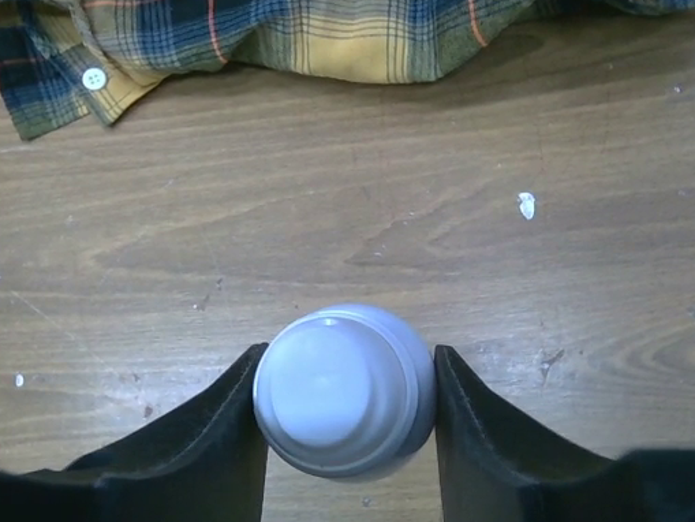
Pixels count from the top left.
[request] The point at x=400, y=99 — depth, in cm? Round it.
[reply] 28 cm.
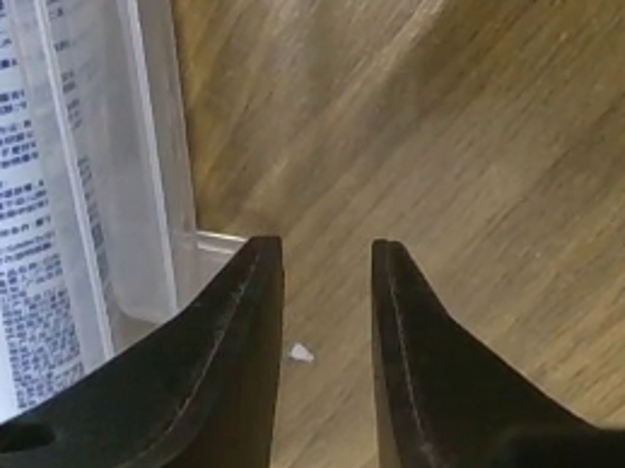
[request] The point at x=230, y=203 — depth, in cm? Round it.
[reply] 19 cm.
